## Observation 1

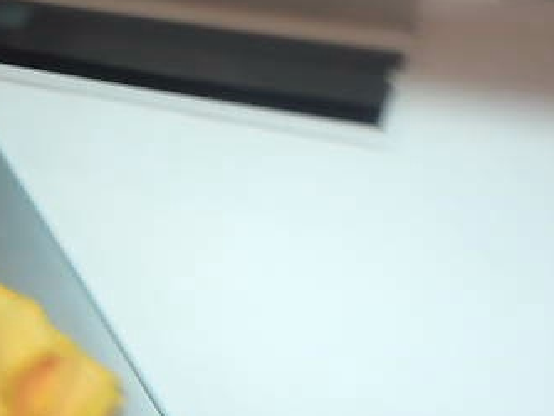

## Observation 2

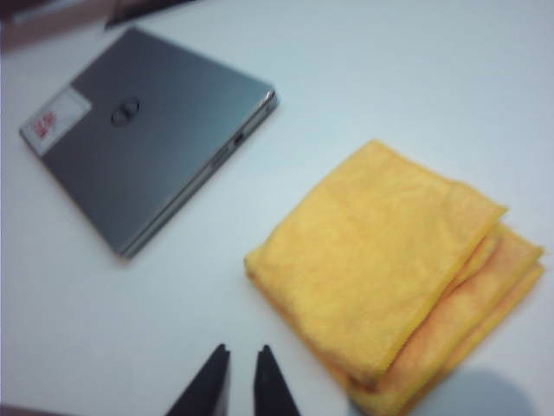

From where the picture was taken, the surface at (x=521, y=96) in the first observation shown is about 48.4cm away.
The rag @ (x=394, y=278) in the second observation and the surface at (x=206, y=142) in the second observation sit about 23.1cm from each other.
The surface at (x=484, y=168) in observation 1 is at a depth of 45.5cm.
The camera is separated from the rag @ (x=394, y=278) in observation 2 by 25.9cm.
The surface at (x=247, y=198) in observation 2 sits 36.6cm from the camera.
